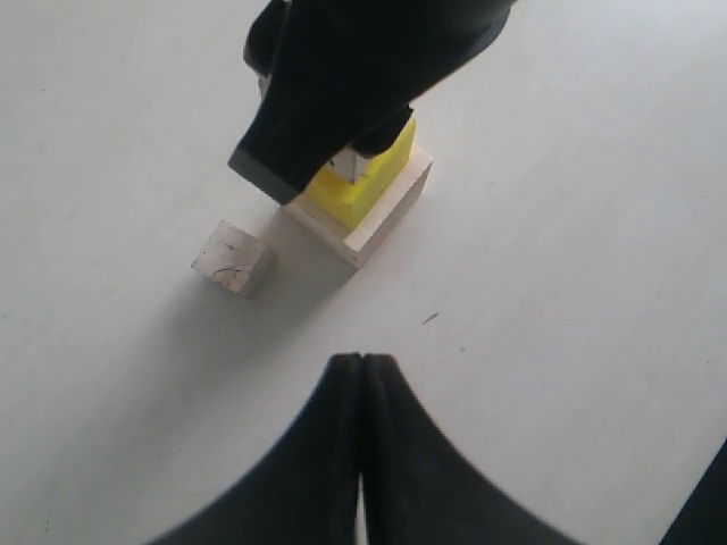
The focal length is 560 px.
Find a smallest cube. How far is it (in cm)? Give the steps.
Pixel: (233, 258)
Edge pixels: (207, 242), (263, 278)
Apparent size = sqrt((263 - 207)^2 + (278 - 242)^2) = 67 px
Real size ≈ 4.8 cm
Distance = focal length * real size / apparent size = 560 * 4.8 / 67 = 40.1 cm
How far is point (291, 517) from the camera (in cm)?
6.3
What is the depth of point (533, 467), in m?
0.397
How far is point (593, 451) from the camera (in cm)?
39.9
